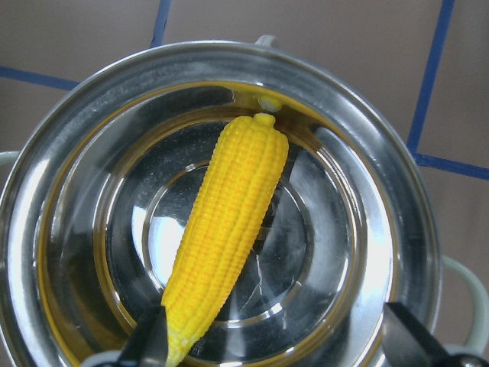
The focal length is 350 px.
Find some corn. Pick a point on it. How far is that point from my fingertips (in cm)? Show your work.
Where the fingertips would meet: at (273, 313), depth ≈ 16.0 cm
Corn: at (241, 177), depth ≈ 22.8 cm
Forward = object depth − fingertip depth = 22.8 − 16.0 = 6.8 cm
Right of the fingertips ≈ -1.6 cm
Down from the fingertips ≈ -6.2 cm
Total distance = √(forward² + right² + down²) = √(6.8² + (-1.6)² + (-6.2)²) = 9.3 cm
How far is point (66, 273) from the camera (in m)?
0.22
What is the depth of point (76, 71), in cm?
31.7
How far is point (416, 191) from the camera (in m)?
0.18
